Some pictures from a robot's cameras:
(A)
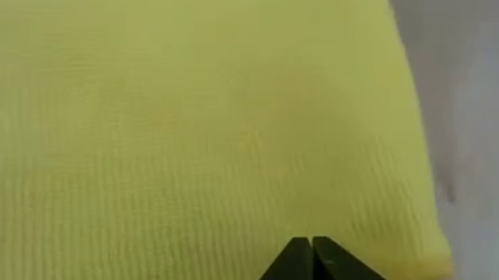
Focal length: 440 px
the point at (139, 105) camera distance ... 12.5 cm
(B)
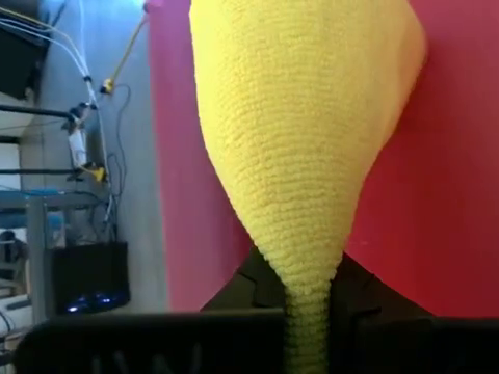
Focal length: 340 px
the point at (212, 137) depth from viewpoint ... 9.3 cm
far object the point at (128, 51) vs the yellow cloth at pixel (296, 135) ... the point at (128, 51)
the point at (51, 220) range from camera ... 283.9 cm
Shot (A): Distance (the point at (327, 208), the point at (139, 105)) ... 6.0 cm
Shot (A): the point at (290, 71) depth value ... 14.1 cm
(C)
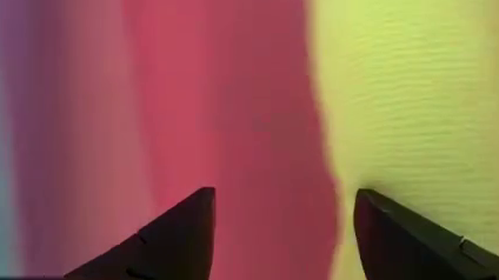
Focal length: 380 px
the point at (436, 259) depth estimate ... 6.6 cm
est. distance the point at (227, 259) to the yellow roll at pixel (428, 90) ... 10.7 cm
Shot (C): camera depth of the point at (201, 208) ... 8.7 cm
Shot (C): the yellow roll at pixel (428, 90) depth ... 9.5 cm
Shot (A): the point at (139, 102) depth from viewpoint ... 12.5 cm
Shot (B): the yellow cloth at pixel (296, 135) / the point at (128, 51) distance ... 266.4 cm
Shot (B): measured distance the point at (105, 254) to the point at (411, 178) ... 263.8 cm
